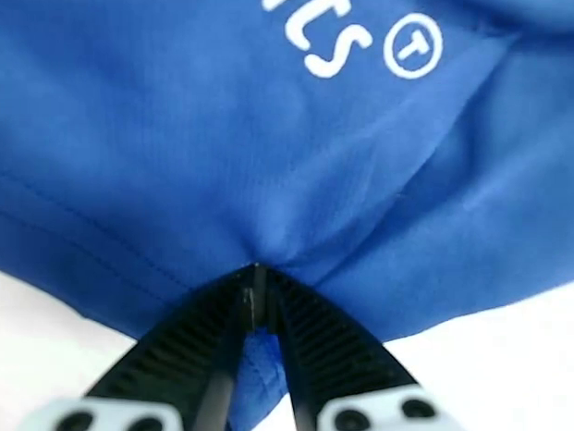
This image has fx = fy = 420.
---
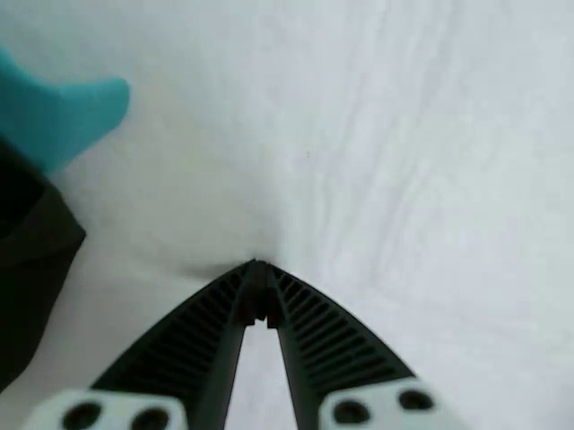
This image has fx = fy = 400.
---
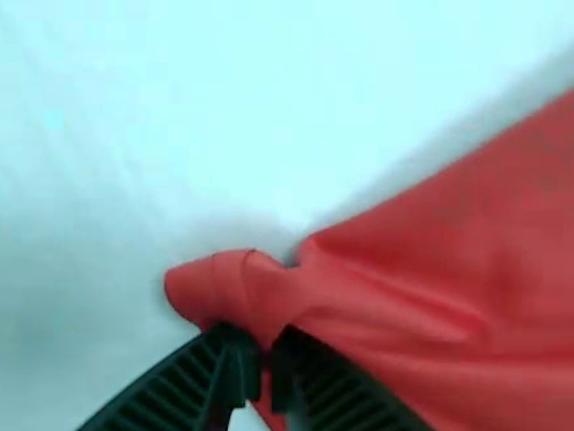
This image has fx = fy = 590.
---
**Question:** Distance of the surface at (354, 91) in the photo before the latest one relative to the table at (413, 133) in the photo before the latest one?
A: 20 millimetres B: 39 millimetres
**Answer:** A

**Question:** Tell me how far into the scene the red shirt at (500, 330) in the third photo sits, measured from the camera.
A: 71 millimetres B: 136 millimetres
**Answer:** B

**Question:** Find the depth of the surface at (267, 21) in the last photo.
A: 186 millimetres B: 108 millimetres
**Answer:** B

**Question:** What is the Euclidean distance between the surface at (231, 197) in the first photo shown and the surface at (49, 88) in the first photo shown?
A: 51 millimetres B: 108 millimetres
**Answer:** A

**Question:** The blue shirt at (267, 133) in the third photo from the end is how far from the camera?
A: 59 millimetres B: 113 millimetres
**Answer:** B

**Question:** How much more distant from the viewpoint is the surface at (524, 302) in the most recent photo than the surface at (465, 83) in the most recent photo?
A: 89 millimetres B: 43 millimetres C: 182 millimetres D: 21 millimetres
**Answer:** D

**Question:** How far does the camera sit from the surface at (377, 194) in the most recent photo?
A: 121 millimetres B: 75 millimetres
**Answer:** A

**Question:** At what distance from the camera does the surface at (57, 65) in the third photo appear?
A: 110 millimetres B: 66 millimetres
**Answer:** A

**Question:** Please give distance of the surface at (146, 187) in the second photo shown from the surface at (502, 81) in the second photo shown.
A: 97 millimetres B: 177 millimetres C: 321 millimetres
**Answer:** A

